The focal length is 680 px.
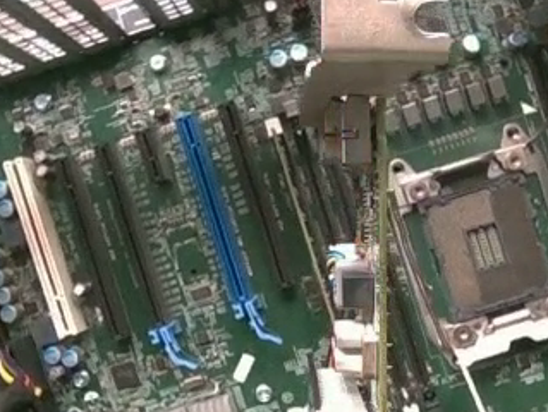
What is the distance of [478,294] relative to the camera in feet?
1.017

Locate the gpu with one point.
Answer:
(358,340)

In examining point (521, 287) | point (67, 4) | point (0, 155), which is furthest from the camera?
point (0, 155)

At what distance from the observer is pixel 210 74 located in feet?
1.069

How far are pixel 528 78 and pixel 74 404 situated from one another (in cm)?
26.6

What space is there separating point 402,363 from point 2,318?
18.9 cm

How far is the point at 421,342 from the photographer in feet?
1.026

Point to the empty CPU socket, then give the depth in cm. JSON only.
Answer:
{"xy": [483, 244], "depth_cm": 31.2}

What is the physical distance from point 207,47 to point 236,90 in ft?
0.081

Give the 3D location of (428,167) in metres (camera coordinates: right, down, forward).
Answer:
(0.073, -0.018, 0.316)

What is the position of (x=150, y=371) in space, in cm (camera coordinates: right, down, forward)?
(-5.9, 7.9, 32.3)

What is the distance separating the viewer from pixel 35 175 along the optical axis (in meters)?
0.323

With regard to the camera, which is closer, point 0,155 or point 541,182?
point 541,182

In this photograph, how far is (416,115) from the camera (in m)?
0.313

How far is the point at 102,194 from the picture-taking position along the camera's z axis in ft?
1.074

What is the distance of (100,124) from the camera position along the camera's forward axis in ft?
1.080

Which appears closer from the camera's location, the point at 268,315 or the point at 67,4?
the point at 67,4

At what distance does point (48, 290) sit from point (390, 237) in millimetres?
160

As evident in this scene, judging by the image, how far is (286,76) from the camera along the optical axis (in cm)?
32.3
